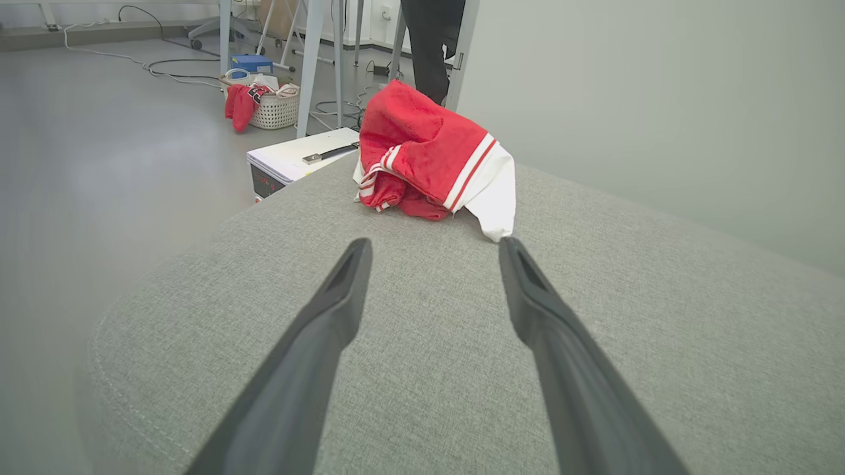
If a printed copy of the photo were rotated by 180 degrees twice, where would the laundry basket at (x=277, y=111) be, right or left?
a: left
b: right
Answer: a
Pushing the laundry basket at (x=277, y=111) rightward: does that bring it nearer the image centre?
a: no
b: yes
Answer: b
